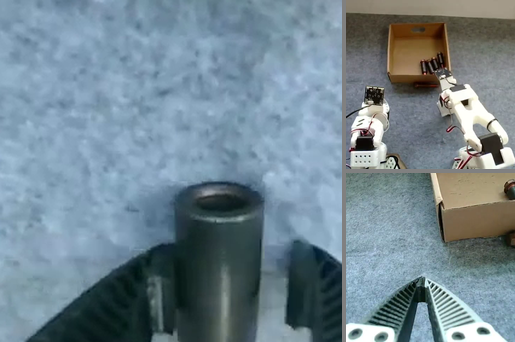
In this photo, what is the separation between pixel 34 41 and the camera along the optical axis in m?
0.111

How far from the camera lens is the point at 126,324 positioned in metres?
0.099

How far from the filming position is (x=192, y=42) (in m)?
0.106

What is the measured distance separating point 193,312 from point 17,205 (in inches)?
1.78

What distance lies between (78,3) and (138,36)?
12mm

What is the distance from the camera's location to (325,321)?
9.5cm

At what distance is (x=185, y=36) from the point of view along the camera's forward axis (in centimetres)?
10.6

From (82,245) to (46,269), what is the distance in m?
0.011

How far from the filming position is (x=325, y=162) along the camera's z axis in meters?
0.111

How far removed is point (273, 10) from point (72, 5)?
38 mm

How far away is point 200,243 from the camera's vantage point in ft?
0.349

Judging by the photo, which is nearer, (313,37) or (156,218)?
(313,37)

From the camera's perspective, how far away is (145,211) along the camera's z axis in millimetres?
122

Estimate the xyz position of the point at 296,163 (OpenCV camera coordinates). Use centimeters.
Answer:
(2.6, -0.2, 11.2)

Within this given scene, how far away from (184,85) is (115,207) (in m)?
0.032

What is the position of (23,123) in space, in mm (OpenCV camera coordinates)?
(-30, -10, 118)

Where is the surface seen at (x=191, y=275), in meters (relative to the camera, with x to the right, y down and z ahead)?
(0.004, 0.021, 0.111)

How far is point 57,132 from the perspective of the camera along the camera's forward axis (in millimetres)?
118

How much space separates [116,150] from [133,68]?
0.018 metres
